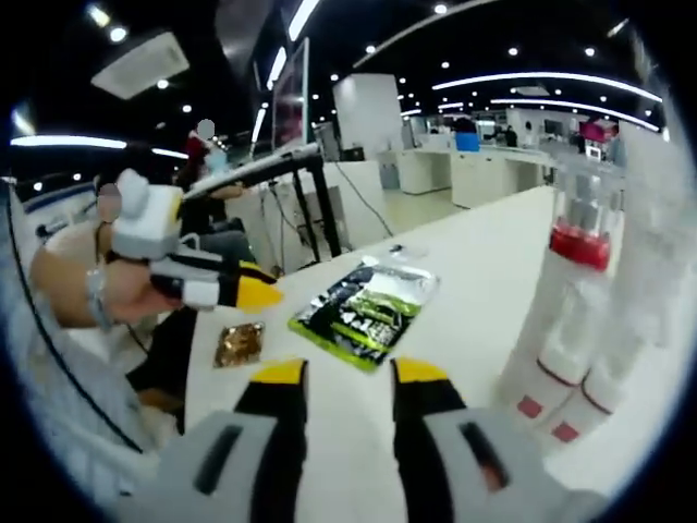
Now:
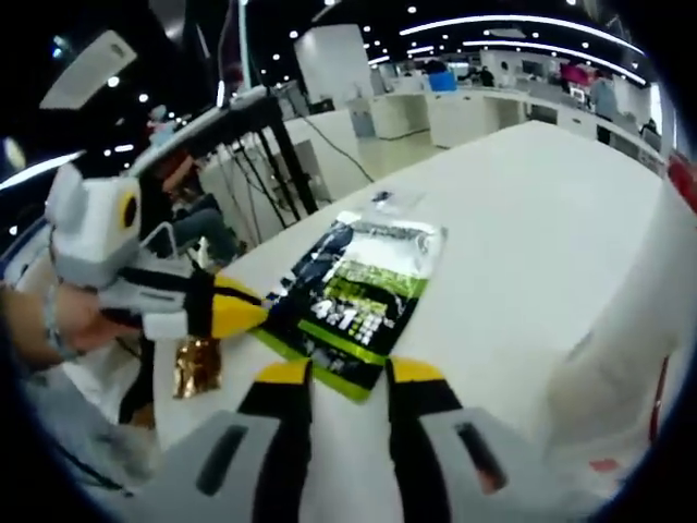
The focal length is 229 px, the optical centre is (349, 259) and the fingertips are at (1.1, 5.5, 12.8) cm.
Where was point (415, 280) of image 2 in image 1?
[413, 305]
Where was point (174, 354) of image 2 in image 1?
[220, 331]
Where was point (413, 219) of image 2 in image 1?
[417, 267]
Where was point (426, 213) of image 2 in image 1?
[429, 263]
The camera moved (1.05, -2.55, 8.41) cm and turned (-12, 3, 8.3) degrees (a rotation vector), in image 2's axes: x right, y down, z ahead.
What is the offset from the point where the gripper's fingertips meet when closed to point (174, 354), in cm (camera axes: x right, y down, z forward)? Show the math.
Match in image 1: (220, 331)
Lens distortion: too large to triangulate
Depth by eye ~ 16.9 cm
Right of the camera ~ -18.0 cm
Down from the camera ~ 9.8 cm
From the fingertips = (right, down, depth) - fingertips = (-18.0, 9.8, 16.9) - (1.1, 5.5, 12.8) = (-19.1, 4.3, 4.1) cm
Between the fingers? no
